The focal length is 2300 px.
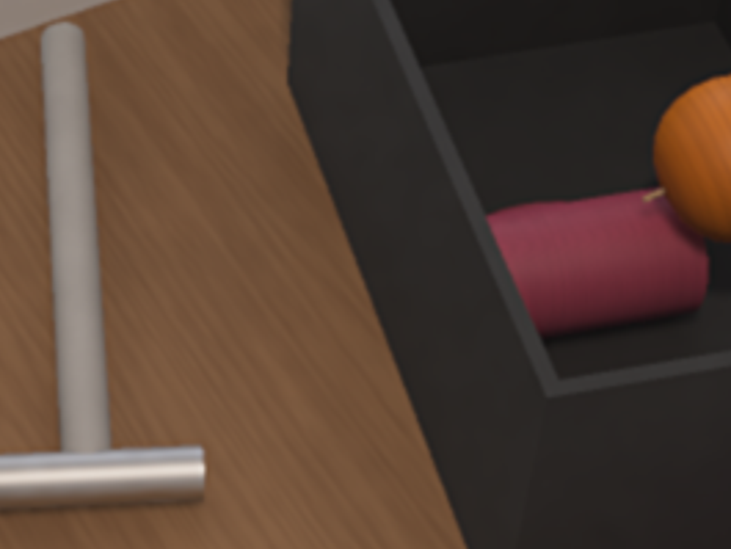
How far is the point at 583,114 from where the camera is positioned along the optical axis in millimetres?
1306

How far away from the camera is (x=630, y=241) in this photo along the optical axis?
115.6 centimetres

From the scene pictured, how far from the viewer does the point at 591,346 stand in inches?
46.85

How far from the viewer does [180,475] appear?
1.089m

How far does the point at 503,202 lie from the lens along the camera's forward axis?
49.41 inches

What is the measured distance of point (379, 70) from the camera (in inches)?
43.89

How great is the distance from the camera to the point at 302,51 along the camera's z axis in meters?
1.263
